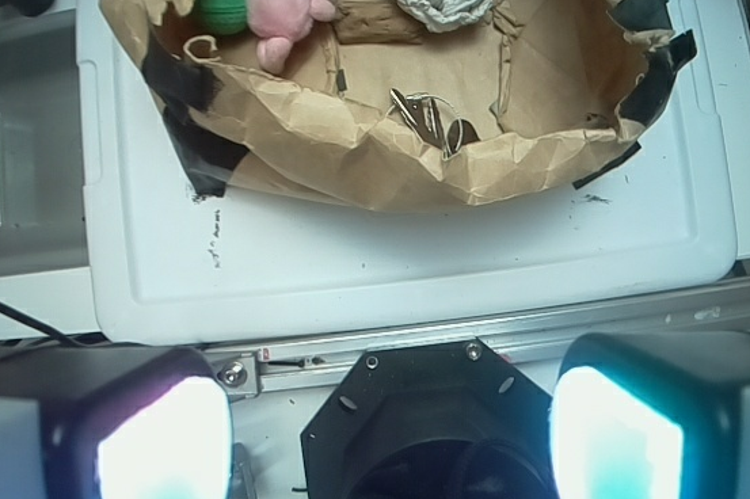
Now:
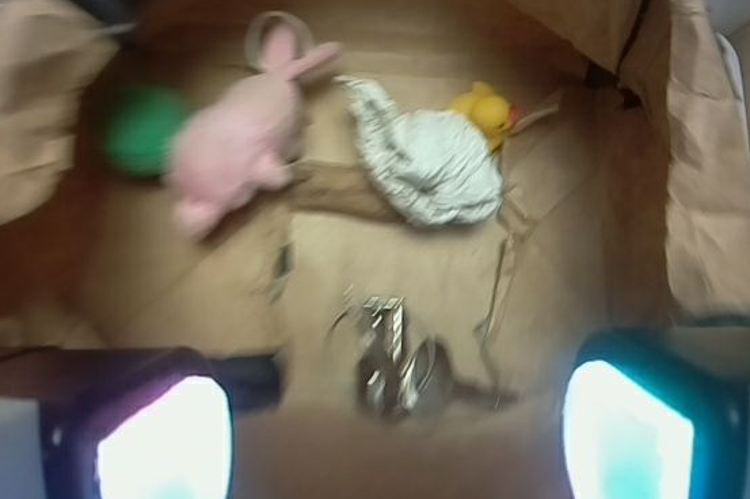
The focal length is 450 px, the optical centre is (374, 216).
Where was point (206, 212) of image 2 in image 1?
[282, 41]
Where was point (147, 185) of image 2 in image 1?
[233, 42]
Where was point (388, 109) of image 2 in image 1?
out of view
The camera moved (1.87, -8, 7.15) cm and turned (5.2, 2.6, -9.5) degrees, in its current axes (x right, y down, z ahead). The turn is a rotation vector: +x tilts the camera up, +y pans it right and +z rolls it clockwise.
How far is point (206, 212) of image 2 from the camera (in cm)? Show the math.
In image 1: (282, 41)
Lens distortion: small
With the camera's turn undone = (282, 41) rotated by (-5.2, -2.6, 9.5) degrees = (290, 71)
Shift in y = 71 - 212 = -141 px
Pixels from centre = 71 - 216 = -145 px
Depth = (focal length × move down - pixels from centre × move ahead) / shift = (450 × (-8) - (-145) × 7.15) / (-141) = (-3600 - (-1036.75)) / (-141) = -2563.25 / (-141) = 18.2 cm
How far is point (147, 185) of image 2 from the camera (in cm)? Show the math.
In image 1: (233, 42)
Lens distortion: small
With the camera's turn undone = (233, 42) rotated by (-5.2, -2.6, 9.5) degrees = (242, 63)
Shift in y = 63 - 185 = -122 px
Pixels from centre = 63 - 216 = -153 px
Depth = (focal length × move down - pixels from centre × move ahead) / shift = (450 × (-8) - (-153) × 7.15) / (-122) = (-3600 - (-1093.95)) / (-122) = -2506.05 / (-122) = 20.5 cm
